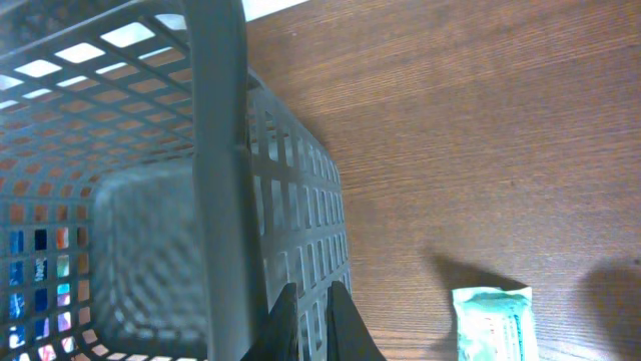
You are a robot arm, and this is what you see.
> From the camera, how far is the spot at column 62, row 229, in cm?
41cm
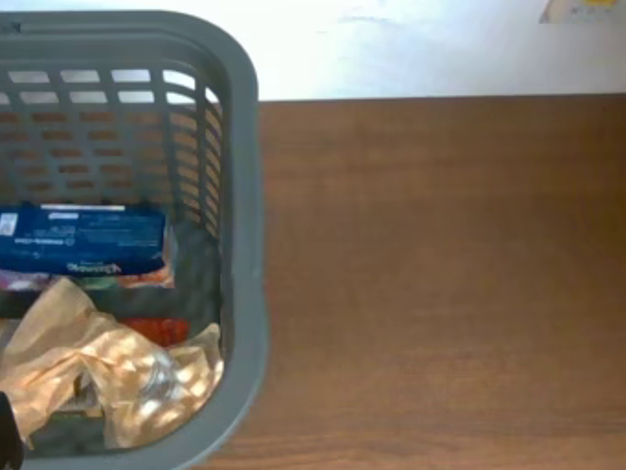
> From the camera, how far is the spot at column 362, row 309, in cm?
62cm
